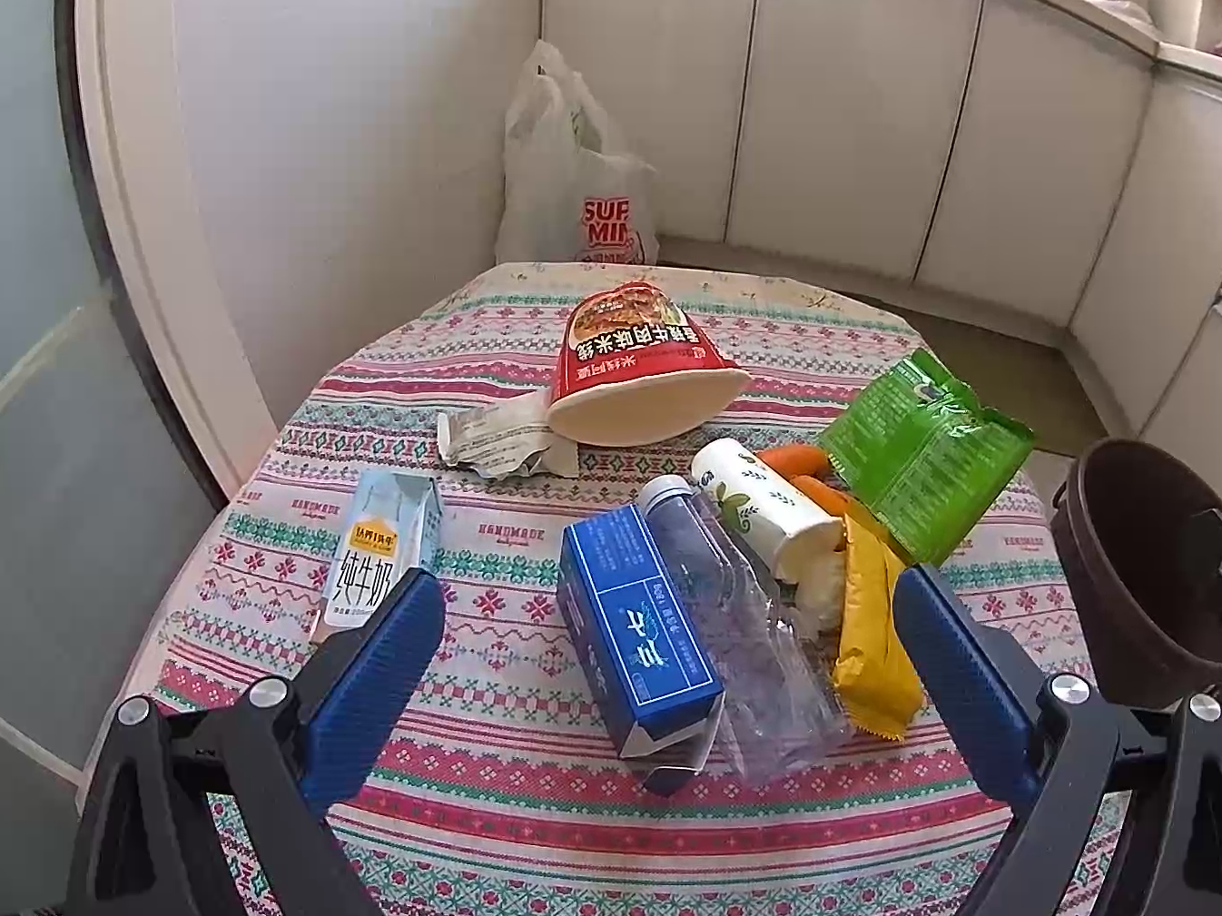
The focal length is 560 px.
> how long the white paper cup is?
[1] 4.8 centimeters
[2] 8.8 centimeters
[3] 2.6 centimeters
[4] 1.4 centimeters
2
> Given the patterned cloth located at [510, 849] and the yellow wrapper located at [873, 676], return the one closer to the camera.
[1] the yellow wrapper
[2] the patterned cloth
2
